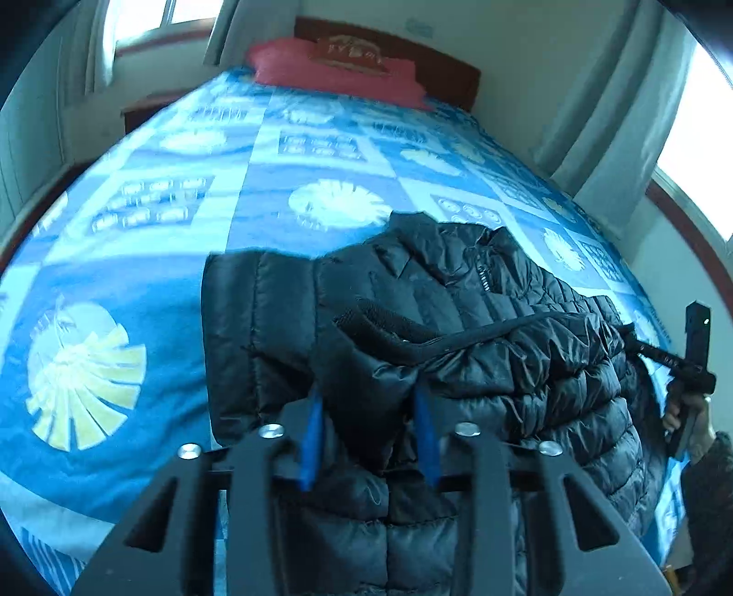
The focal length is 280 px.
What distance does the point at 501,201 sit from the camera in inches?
20.97

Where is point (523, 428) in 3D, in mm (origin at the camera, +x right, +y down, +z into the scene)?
(102, 81, 152)

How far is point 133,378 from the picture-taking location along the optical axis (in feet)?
0.44

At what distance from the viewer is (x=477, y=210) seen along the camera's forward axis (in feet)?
1.52

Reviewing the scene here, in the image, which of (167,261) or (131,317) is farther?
(167,261)

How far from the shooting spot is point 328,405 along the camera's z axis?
0.11 m

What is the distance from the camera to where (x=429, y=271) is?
0.25m

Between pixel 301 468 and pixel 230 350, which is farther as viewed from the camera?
pixel 230 350

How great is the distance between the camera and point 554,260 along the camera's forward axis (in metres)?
0.45

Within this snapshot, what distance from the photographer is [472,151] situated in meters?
0.78

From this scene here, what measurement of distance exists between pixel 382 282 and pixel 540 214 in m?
0.61

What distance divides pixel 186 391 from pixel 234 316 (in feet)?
0.21

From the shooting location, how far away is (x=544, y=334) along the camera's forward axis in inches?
6.86

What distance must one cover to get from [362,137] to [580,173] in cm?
79.7

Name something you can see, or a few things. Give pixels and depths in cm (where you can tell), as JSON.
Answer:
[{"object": "dark wooden headboard", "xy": [440, 60]}, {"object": "blue patterned bedspread", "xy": [138, 284], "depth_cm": 17.6}, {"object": "black puffer jacket", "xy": [458, 330]}, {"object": "red pillow", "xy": [330, 69], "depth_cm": 87.2}]

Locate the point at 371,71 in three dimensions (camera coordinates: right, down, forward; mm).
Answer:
(11, -1041, 927)

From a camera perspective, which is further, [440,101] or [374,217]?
[440,101]

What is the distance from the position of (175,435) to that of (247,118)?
2.133ft
